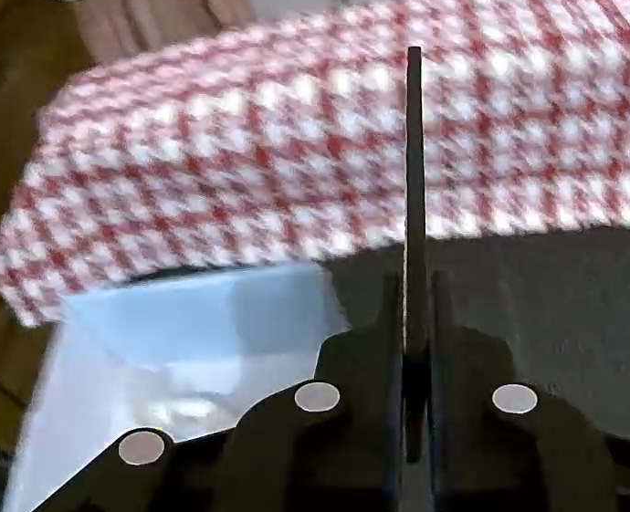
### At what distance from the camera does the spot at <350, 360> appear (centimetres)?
9.5 cm.

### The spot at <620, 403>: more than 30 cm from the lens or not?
No.

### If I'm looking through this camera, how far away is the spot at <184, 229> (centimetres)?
37.0 cm.

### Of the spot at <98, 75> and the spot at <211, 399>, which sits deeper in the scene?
The spot at <98, 75>.

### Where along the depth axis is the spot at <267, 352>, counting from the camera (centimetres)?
32.7 cm.

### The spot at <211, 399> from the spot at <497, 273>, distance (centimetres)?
18.4 cm.

